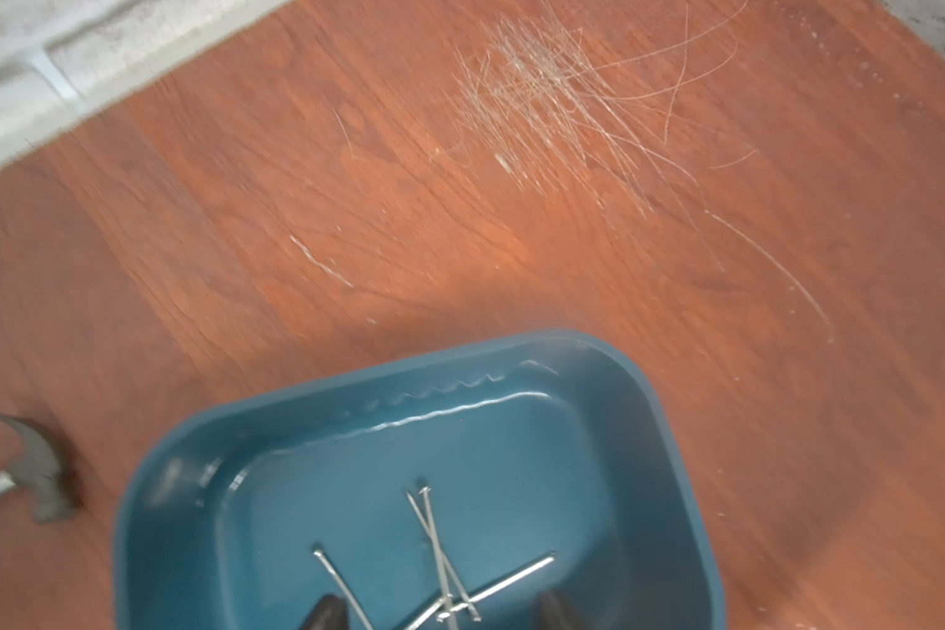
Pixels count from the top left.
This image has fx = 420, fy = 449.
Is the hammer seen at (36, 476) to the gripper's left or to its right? left
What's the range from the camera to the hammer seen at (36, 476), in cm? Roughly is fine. ~23 cm
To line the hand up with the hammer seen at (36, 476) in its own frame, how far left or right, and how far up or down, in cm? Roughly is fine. left 22 cm, down 7 cm
